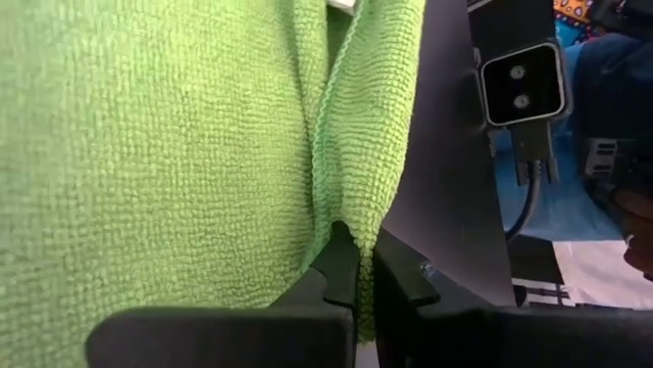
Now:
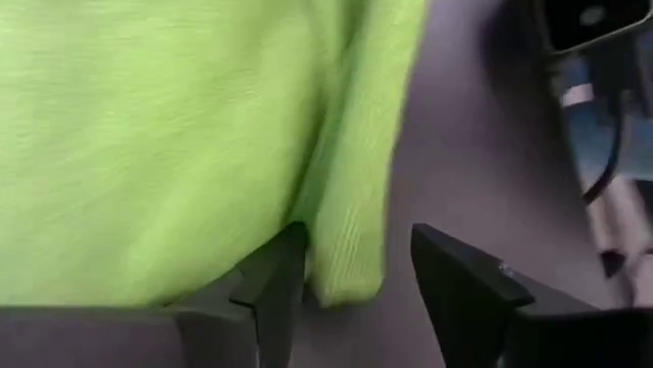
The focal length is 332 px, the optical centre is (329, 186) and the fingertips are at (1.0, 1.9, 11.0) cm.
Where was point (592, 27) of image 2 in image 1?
[520, 109]
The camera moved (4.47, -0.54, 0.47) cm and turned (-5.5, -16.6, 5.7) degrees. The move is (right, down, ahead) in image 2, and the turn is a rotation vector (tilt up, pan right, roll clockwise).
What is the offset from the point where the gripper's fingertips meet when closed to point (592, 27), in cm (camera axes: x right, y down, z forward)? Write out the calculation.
Match in image 1: (520, 109)
Lens distortion: small
Without the rotation = (520, 109) rotated by (5.5, 16.6, -5.7) degrees = (676, 19)
Shift in x = 676 - 592 = 84 px
Pixels from centre = 676 - 329 = 347 px
Depth = (focal length × move right - pixels from centre × move ahead) / shift = (332 × 4.47 - 347 × 0.47) / 84 = (1484.04 - 163.09) / 84 = 1320.95 / 84 = 15.7 cm
Right of the camera ≈ 12.6 cm
Down from the camera ≈ -7.6 cm
From the fingertips = (right, down, depth) - fingertips = (12.6, -7.6, 15.7) - (1.0, 1.9, 11.0) = (11.6, -9.5, 4.7) cm
Between the fingers? no
